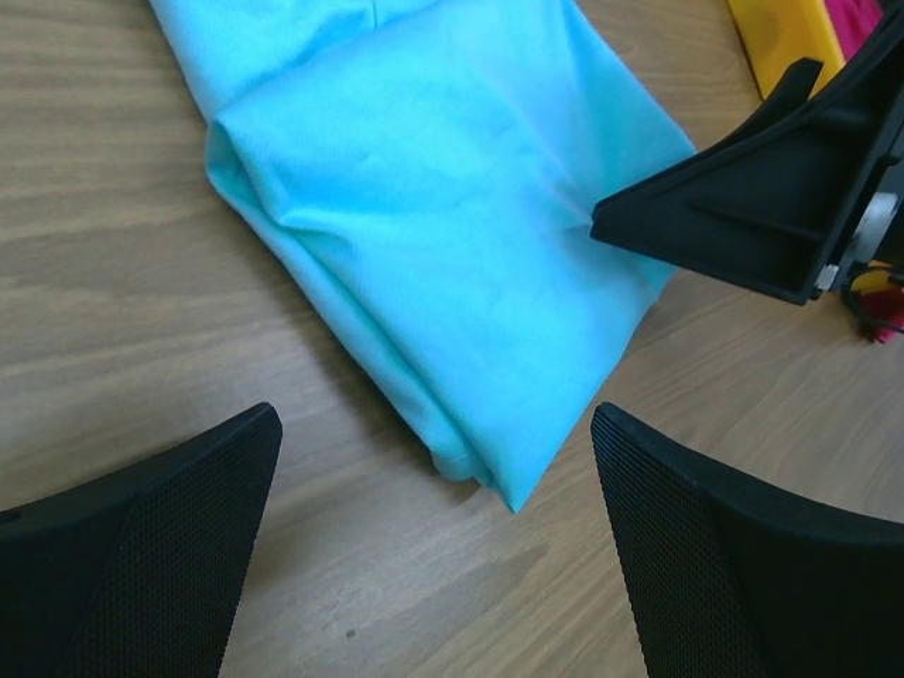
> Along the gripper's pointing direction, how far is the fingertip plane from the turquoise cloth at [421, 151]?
approx. 4.2in
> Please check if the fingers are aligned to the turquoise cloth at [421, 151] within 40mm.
yes
